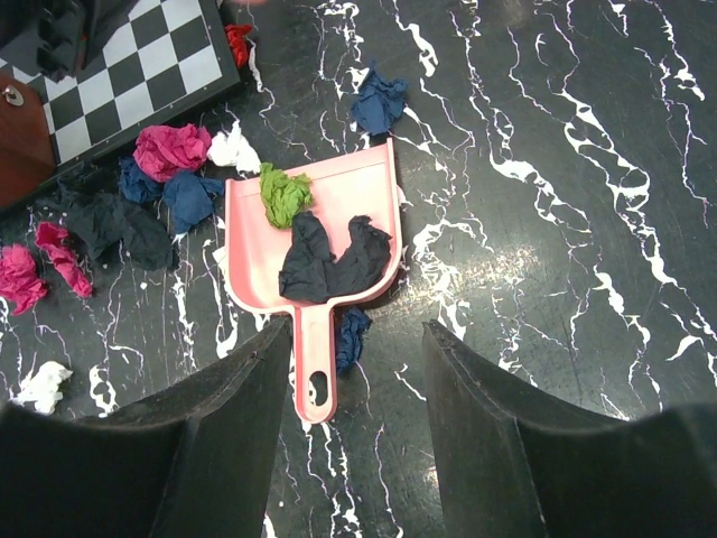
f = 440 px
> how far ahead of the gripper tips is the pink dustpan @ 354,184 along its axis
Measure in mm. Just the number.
199
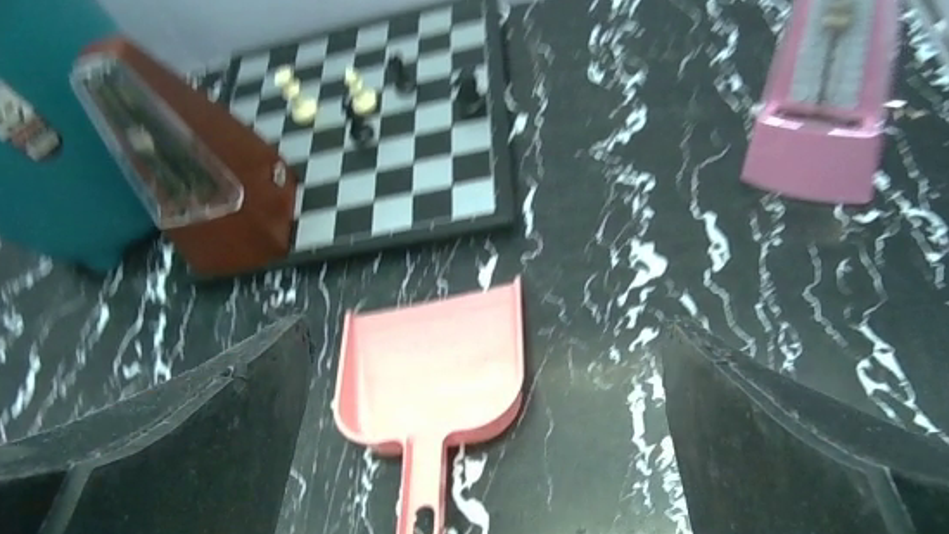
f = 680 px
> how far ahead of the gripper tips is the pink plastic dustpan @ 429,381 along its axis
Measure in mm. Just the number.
169
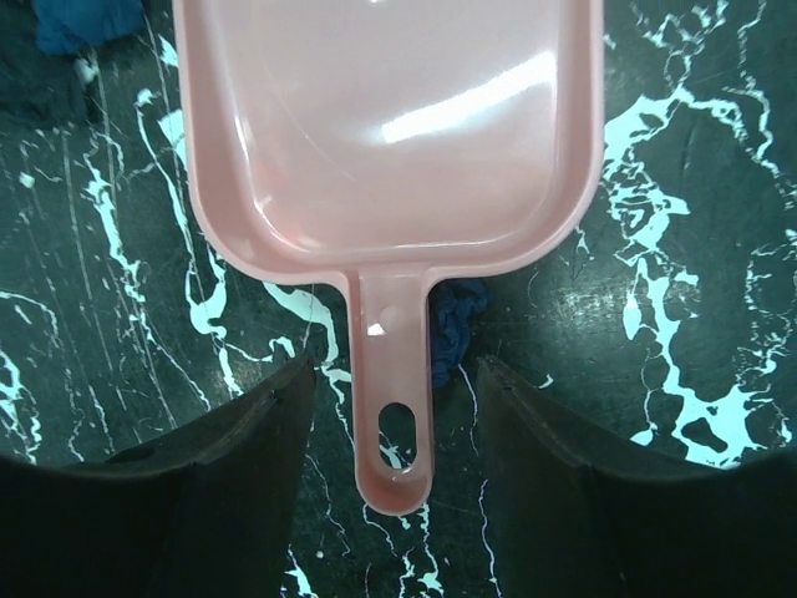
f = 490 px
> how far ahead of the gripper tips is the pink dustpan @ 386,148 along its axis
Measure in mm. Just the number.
80
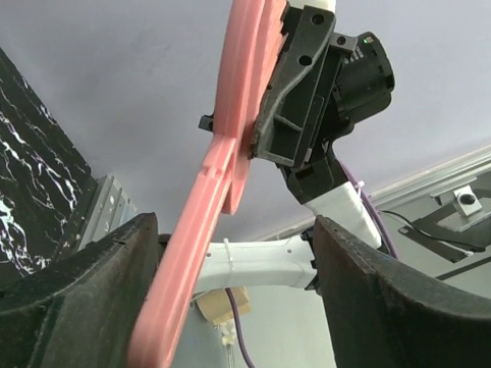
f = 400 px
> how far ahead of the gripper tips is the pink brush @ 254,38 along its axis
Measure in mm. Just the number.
35
